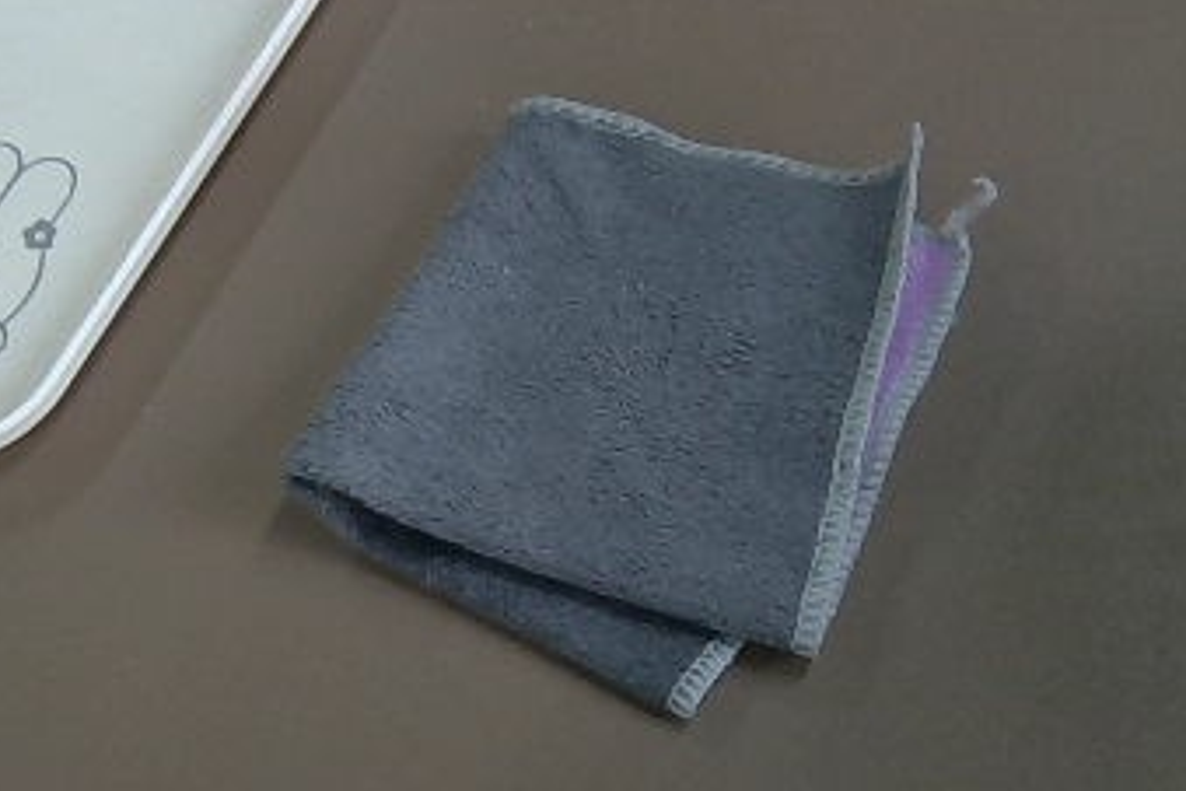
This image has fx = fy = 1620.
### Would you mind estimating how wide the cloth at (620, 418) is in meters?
0.121

